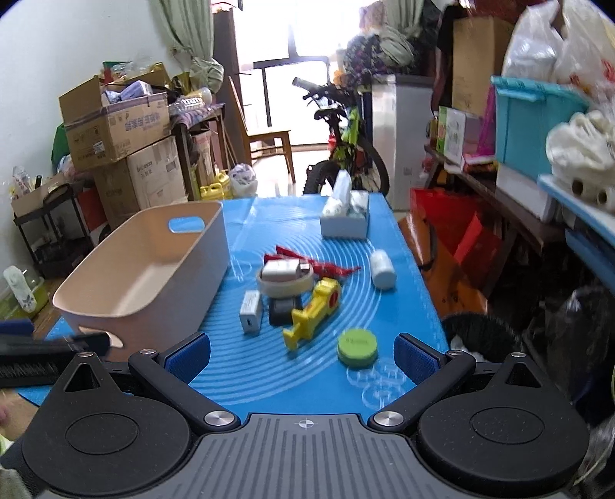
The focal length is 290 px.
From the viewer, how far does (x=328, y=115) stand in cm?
100.7

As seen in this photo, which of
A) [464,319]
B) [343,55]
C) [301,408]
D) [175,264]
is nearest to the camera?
[301,408]

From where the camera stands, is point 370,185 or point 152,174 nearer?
point 152,174

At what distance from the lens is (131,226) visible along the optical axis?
482 mm

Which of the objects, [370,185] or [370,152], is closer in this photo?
[370,152]

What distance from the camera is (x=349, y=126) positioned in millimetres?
1264

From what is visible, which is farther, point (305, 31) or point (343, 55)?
point (305, 31)

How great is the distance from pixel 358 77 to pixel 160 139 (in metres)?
1.091

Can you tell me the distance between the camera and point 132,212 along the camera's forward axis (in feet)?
3.605

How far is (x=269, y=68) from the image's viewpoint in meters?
2.664

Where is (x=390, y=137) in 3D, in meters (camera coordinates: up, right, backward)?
(0.791, 0.505, -1.534)

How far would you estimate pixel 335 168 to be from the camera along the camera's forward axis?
104.7 centimetres

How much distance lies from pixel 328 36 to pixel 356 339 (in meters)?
3.412

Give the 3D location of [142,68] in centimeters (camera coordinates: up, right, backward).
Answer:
(136.7, -110.6, -134.9)

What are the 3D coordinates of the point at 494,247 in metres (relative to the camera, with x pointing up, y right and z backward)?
(0.077, 0.614, -0.790)

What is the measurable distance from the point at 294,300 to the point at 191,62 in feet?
7.002

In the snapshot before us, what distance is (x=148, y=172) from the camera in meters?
1.097

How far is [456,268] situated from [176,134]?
1420 millimetres

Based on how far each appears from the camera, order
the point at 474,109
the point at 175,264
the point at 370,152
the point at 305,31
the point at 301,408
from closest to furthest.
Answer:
the point at 301,408 < the point at 175,264 < the point at 474,109 < the point at 370,152 < the point at 305,31

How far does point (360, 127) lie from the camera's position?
149.1cm

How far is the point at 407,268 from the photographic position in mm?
482

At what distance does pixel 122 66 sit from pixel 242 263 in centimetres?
190.8

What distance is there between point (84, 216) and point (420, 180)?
1.695m
